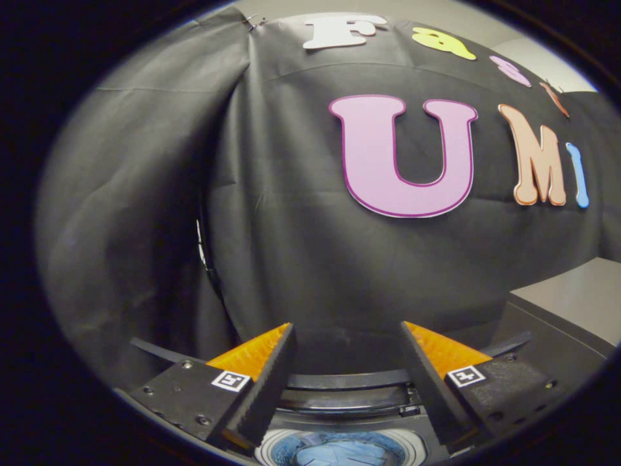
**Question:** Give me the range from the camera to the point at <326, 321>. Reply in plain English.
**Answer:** In camera coordinates, the point at <326, 321> has a depth of 37.4 cm.

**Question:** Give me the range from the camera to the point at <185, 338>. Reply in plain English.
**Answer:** In camera coordinates, the point at <185, 338> has a depth of 31.3 cm.

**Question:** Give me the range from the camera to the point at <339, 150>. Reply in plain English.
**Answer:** In camera coordinates, the point at <339, 150> has a depth of 34.4 cm.

